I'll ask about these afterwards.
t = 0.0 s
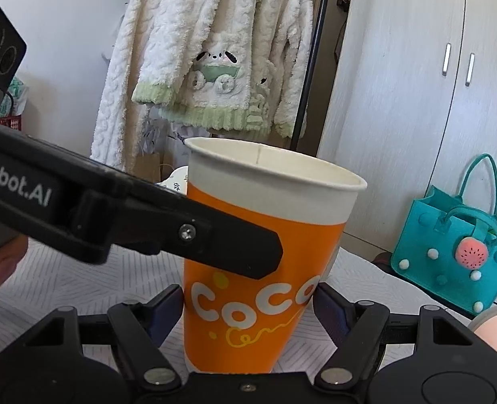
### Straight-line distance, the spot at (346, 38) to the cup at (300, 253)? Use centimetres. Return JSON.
{"result_cm": 89.0}

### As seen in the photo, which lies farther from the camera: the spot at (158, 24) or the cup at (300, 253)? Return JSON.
{"result": "spot at (158, 24)"}

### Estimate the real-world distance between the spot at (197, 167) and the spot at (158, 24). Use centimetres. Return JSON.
{"result_cm": 65.9}

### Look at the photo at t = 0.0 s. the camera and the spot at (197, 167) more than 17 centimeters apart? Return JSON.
{"result": false}

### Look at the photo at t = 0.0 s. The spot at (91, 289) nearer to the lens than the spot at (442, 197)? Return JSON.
{"result": true}

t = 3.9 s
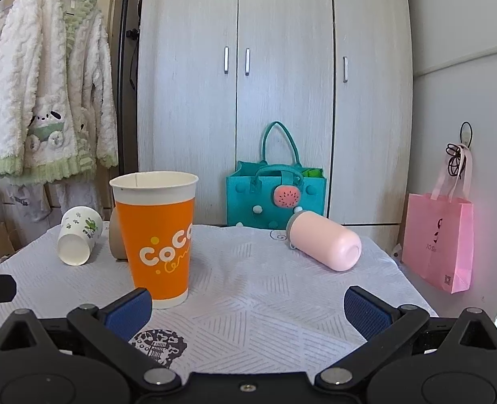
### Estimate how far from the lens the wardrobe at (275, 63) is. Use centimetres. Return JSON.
{"result_cm": 97.0}

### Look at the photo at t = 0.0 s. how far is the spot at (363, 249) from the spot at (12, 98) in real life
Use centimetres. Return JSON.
{"result_cm": 138.8}

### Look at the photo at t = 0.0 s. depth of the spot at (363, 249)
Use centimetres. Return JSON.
{"result_cm": 86.8}

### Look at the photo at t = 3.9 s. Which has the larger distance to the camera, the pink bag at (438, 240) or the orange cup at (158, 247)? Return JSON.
{"result": "pink bag"}

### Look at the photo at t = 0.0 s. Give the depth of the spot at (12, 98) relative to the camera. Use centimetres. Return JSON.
{"result_cm": 84.0}

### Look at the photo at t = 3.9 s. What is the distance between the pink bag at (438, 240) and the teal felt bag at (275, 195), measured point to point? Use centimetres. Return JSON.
{"result_cm": 52.4}

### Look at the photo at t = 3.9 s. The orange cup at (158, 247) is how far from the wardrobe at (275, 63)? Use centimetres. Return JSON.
{"result_cm": 89.5}

